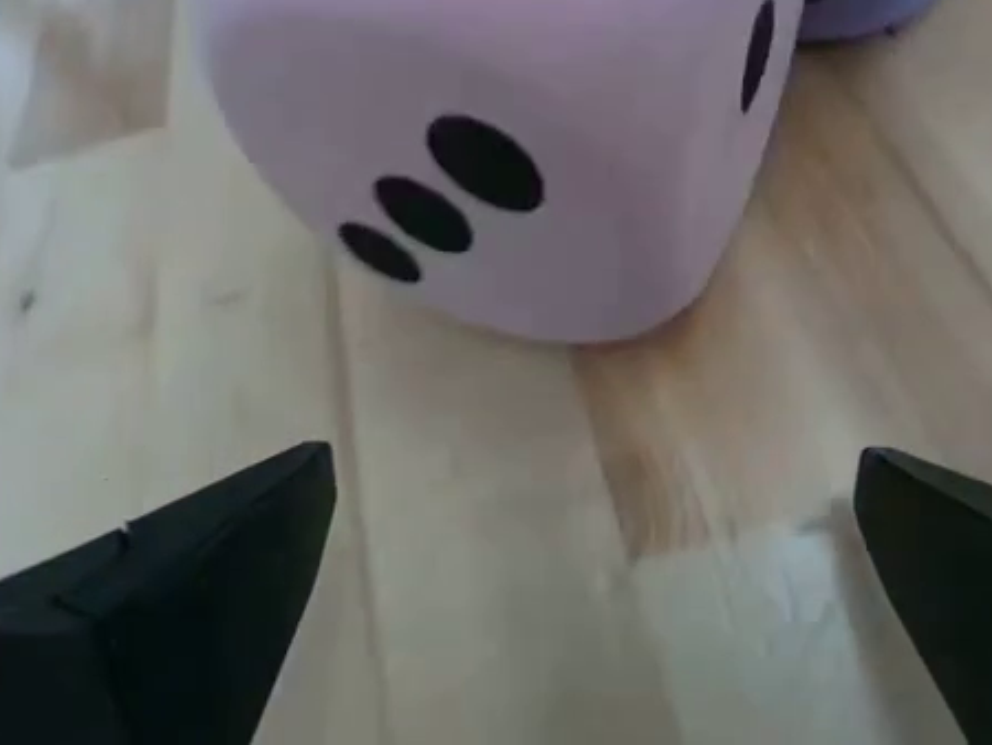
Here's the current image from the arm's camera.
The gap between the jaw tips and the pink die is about 5.5 cm.
